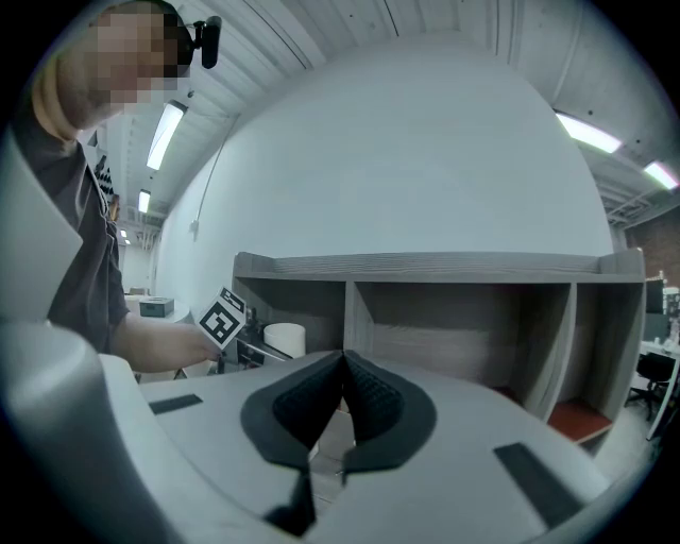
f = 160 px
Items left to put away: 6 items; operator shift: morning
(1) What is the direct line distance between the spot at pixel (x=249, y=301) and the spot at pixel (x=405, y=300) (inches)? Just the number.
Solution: 14.5
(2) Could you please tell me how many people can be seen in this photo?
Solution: There is one person in view.
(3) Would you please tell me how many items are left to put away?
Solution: There are 6 items left to put away.
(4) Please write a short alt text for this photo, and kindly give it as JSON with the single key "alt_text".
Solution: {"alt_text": "Wide-angle view from a gripper facing a grey wooden shelf unit in a room with white walls, with a person at the left."}
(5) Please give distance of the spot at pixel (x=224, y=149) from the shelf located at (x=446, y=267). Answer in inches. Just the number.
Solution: 67.5
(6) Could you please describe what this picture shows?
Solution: A fisheye view over a gripper with dark fingers shows a grey wood-grain shelf unit against a white wall, with a person in a dark shirt standing on the left.
